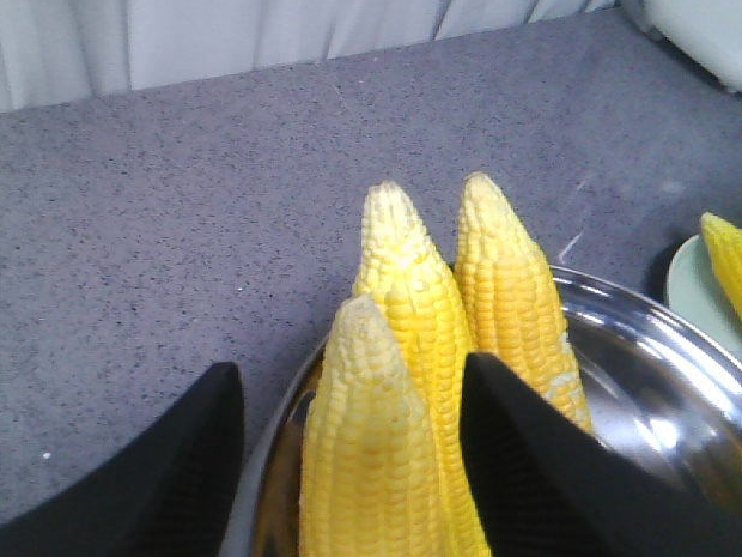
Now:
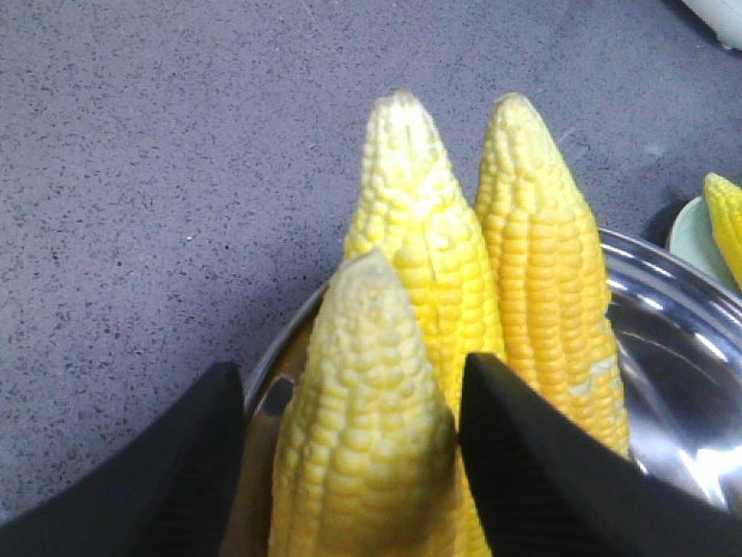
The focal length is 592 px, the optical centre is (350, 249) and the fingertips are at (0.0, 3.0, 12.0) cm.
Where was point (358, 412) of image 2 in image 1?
[354, 401]
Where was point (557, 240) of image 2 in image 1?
[515, 280]
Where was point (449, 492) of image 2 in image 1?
[422, 455]
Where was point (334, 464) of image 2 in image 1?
[339, 436]
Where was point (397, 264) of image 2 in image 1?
[387, 302]
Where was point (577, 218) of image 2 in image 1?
[530, 264]
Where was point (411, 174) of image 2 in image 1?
[394, 238]
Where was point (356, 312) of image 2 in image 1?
[351, 333]
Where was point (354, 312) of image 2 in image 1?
[350, 333]
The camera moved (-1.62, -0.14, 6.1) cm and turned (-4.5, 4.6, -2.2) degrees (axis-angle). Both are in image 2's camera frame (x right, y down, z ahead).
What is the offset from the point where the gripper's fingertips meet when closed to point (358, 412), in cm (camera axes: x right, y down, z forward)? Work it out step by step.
Same point in image 1: (354, 401)
Lens distortion: small
With the camera's turn undone = (354, 401) rotated by (4.5, -4.6, 2.2) degrees = (302, 352)
Disparity in y = 352 - 412 = -60 px
Pixels from centre = 352 - 249 = 103 px
Depth = (focal length × move down - pixels from centre × move ahead) / disparity = (592 × (-0.14) - 103 × 6.1) / (-60) = (-82.88 - 628.3) / (-60) = -711.18 / (-60) = 11.9 cm
Right of the camera = (x - centre x) × depth / focal length = (358 - 350) × 11.9 / 592 = 0.2 cm
Down from the camera = (y - centre y) × depth / focal length = (412 - 249) × 11.9 / 592 = 3.3 cm
From the fingertips = (right, down, depth) - fingertips = (0.2, 3.3, 11.9) - (0.0, 3.0, 12.0) = (0.2, 0.3, -0.1) cm
Between the fingers? yes
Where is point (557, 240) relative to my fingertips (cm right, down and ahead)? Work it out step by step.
Same point in image 1: (515, 280)
Lens distortion: small
With the camera's turn undone = (515, 280) rotated by (4.5, -4.6, 2.2) degrees = (464, 239)
Disparity in x = 464 - 557 = -93 px
Pixels from centre = 464 - 350 = 114 px
Depth = (focal length × move right - pixels from centre × move ahead) / disparity = (592 × (-1.62) - 114 × 6.1) / (-93) = (-959.04 - 695.4) / (-93) = -1654.44 / (-93) = 17.8 cm
Right of the camera = (x - centre x) × depth / focal length = (557 - 350) × 17.8 / 592 = 6.2 cm
Down from the camera = (y - centre y) × depth / focal length = (240 - 249) × 17.8 / 592 = -0.3 cm
From the fingertips = (right, down, depth) - fingertips = (6.2, -0.3, 17.8) - (0.0, 3.0, 12.0) = (6.2, -3.3, 5.8) cm
Between the fingers? no
